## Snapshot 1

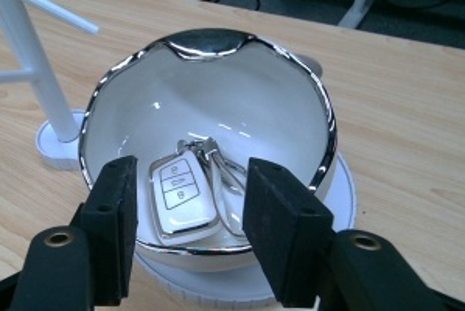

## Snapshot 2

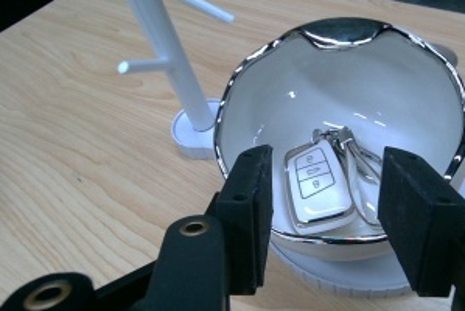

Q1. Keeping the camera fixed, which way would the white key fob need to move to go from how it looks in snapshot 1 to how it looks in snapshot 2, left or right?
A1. Right.

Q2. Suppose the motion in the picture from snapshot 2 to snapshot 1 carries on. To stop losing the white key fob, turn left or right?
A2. Left.

